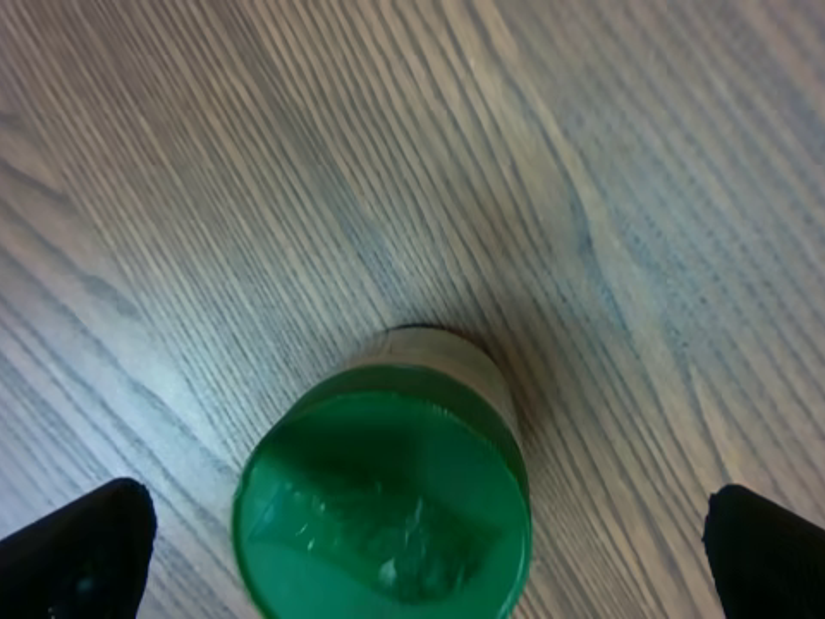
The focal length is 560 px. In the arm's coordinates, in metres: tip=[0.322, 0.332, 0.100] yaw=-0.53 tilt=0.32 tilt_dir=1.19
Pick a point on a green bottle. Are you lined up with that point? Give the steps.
Green bottle: pixel (384, 506)
Spot straight below the gripper: (445, 468)
Gap right in the picture ≈ -0.012 m
Gap up in the picture ≈ -0.008 m
Picture right, in the arm's axes = (cos(yaw), sin(yaw)) = (cos(-0.53), sin(-0.53)) = (0.863, -0.506)
Picture up, in the arm's axes = (-sin(yaw), cos(yaw)) = (0.506, 0.863)
Move = gap right * picture right + gap up * picture up = -0.012 * (0.863, -0.506) + (-0.008) * (0.506, 0.863) = (-0.014, -0.001) m
Goal = tip + move = (0.322, 0.332) + (-0.014, -0.001) = (0.308, 0.331) m
Length of the move = sqrt((-0.014)^2 + (-0.001)^2) = 0.014 m
Lined up (within 0.02 m)? 0.014 < 0.02, so yes
